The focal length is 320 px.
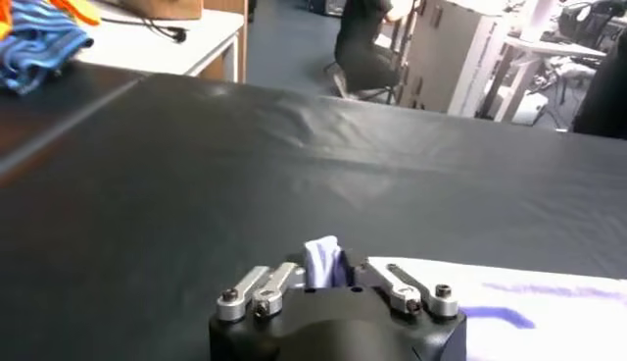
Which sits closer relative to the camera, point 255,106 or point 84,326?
point 84,326

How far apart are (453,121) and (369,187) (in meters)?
0.28

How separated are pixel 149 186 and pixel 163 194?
0.02m

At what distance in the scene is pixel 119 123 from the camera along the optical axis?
456 millimetres

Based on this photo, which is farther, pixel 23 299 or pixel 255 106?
pixel 255 106

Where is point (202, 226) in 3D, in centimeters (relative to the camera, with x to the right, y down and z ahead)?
(-10.8, 4.3, 30.9)

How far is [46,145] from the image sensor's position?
0.39 meters

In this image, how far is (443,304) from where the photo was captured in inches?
6.21

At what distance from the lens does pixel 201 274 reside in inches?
10.47

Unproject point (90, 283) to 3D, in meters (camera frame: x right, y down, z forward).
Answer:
(-0.175, 0.079, 0.249)

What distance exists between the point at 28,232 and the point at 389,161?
396mm

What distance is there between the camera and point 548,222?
36.6cm

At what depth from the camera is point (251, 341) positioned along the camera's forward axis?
14.4cm

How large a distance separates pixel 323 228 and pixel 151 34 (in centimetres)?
84.6

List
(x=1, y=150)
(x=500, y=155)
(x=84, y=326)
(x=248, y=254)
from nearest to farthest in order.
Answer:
(x=84, y=326)
(x=248, y=254)
(x=1, y=150)
(x=500, y=155)

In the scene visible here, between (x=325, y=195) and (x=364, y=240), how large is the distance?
76mm

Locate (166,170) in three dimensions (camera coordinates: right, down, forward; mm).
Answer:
(-175, -13, 378)

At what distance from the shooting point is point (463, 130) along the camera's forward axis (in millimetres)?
547

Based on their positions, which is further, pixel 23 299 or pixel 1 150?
pixel 1 150

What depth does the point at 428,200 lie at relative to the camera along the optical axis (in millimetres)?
379

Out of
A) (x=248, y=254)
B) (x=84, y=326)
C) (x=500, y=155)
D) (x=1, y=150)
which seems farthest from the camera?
(x=500, y=155)

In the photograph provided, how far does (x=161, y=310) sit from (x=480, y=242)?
0.981 ft

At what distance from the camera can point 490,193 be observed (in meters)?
0.40
